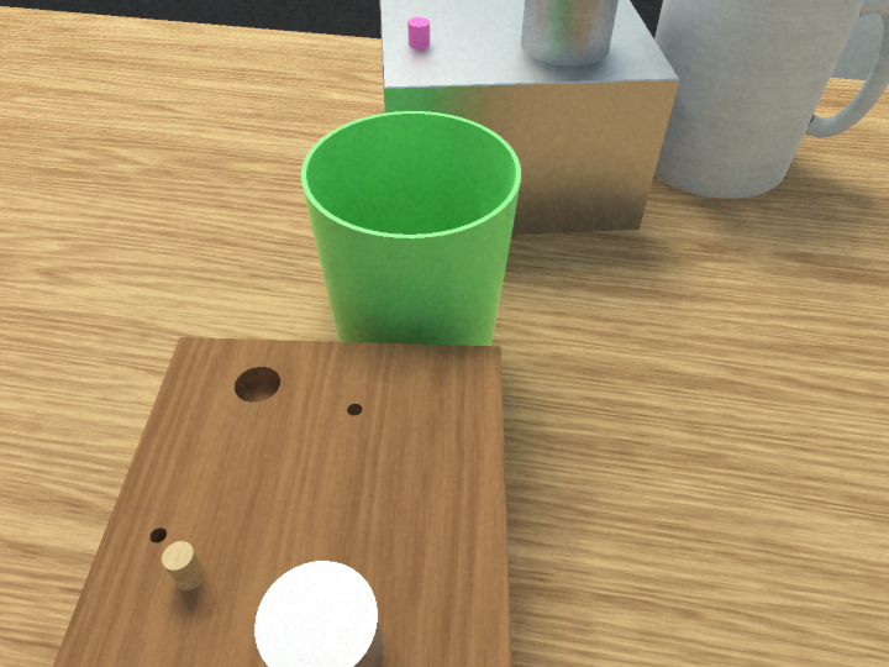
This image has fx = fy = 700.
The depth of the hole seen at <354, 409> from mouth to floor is 4 millimetres.
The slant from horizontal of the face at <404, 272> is 87 deg.
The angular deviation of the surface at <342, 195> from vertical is 3 deg.
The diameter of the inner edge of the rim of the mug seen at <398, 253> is 68 millimetres.
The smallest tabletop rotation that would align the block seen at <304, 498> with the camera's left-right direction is 88 deg.
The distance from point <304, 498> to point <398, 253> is 75 millimetres.
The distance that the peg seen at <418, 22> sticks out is 10 millimetres.
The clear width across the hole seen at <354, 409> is 4 millimetres.
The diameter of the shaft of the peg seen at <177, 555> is 7 millimetres.
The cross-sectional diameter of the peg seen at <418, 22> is 10 millimetres.
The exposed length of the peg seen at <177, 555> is 11 millimetres.
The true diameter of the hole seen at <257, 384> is 14 millimetres.
